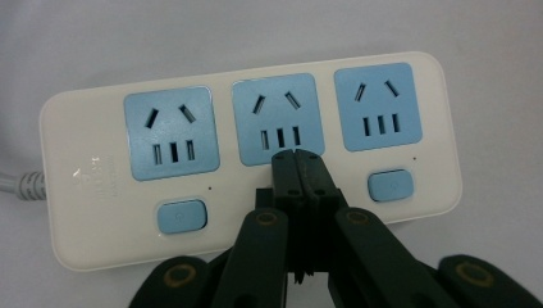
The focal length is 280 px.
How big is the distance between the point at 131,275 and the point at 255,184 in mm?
81

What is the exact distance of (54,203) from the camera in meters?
0.107

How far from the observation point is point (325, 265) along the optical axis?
0.076 meters

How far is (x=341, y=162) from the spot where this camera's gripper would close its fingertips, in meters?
0.020

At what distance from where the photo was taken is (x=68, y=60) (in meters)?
0.139

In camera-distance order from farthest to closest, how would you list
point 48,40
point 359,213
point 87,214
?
point 48,40, point 87,214, point 359,213

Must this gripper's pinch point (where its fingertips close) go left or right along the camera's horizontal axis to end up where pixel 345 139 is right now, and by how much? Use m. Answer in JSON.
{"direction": "right", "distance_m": 0.021}

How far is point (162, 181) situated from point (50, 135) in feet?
0.154

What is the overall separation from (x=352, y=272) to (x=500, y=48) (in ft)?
0.562

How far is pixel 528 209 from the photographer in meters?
0.154

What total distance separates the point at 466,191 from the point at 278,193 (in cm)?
12.9

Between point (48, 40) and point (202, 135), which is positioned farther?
point (48, 40)

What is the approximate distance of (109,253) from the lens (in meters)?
0.109

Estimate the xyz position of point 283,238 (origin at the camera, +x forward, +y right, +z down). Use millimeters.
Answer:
(63, 3, 19)

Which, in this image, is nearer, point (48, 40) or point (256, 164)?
point (256, 164)

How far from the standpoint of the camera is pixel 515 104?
156 millimetres

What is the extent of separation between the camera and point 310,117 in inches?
4.54

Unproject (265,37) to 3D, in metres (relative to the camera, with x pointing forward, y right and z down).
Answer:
(0.147, -0.003, -0.062)

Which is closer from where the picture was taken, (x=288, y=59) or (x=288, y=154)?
(x=288, y=154)

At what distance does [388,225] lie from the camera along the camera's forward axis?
14.7 centimetres

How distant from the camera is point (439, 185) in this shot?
120mm

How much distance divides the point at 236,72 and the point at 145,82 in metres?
0.037

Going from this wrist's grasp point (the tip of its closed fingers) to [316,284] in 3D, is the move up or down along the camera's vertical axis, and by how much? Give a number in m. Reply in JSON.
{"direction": "down", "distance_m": 0.058}

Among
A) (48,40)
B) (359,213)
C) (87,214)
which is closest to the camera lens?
(359,213)

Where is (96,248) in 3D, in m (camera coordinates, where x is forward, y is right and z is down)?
(0.108, -0.069, 0.037)

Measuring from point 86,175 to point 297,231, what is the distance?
3.43 inches

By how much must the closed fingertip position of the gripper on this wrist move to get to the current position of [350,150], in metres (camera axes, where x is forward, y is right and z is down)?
(0.003, 0.023, -0.009)
